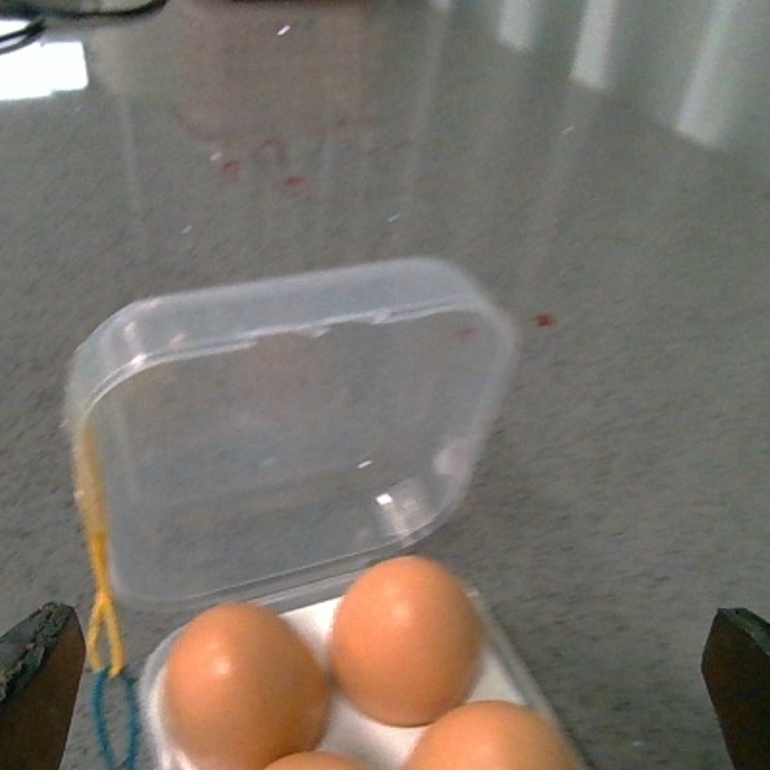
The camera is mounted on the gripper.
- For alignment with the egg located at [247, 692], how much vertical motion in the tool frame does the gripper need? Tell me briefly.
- Roughly 71 mm down.
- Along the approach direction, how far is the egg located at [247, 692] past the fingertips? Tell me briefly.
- 55 mm forward.
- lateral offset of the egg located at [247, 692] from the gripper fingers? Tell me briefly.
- Best guess: 25 mm left.
